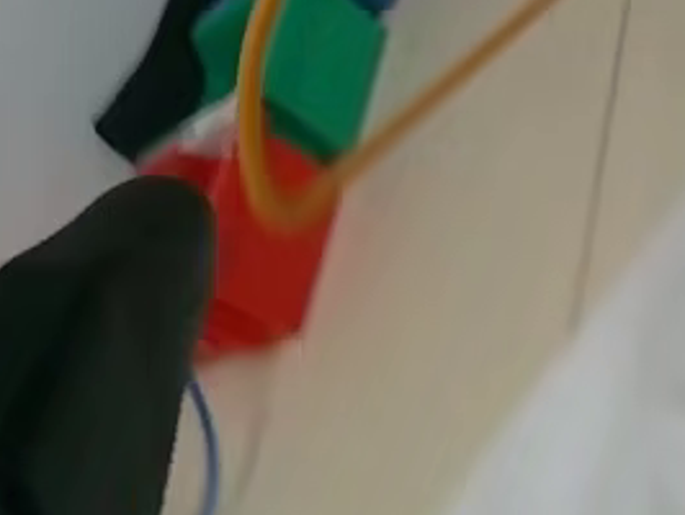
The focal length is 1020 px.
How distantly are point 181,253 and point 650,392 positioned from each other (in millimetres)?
262

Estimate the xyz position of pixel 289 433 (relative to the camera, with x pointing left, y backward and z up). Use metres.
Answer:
(0.025, -0.528, -0.088)

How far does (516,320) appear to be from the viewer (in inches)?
16.46

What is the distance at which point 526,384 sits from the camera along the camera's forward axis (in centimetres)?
39.2

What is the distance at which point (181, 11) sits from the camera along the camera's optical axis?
0.787m

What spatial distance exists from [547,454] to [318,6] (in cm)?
37.1

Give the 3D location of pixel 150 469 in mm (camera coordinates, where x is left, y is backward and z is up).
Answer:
(15, -84, -16)

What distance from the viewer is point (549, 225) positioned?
16.98 inches

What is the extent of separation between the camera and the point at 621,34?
45.4 centimetres

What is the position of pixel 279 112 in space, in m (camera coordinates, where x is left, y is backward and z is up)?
(0.036, -0.599, 0.086)

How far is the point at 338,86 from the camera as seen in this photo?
63.4cm

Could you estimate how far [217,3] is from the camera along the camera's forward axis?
0.749 m

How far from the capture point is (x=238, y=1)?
71.7 cm

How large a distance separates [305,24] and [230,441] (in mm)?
252

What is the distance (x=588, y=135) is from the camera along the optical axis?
1.438 ft
